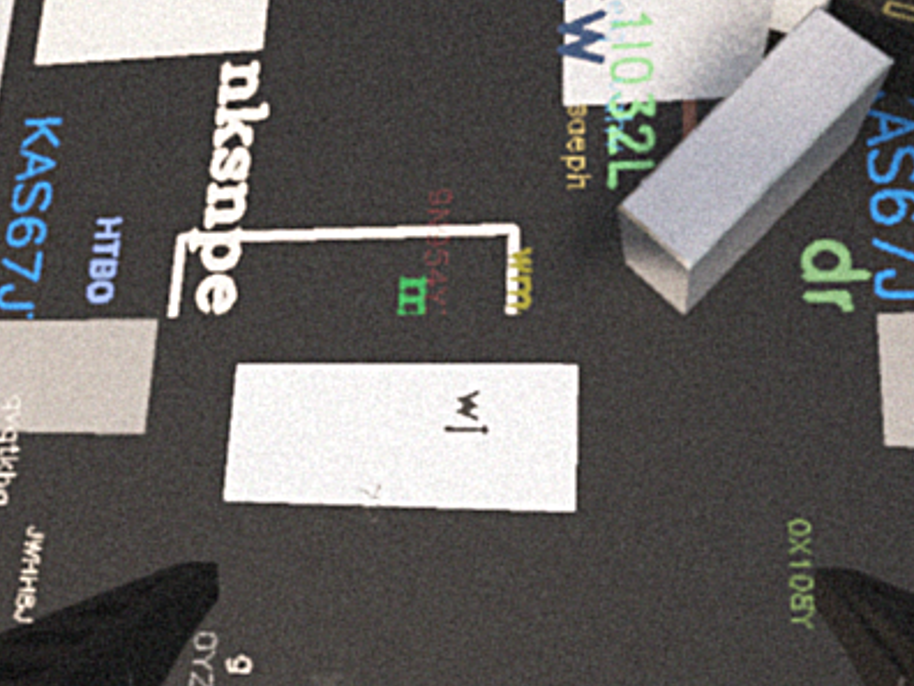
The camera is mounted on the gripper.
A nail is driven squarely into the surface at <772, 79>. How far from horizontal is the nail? ~90°
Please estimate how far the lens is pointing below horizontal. ~72°
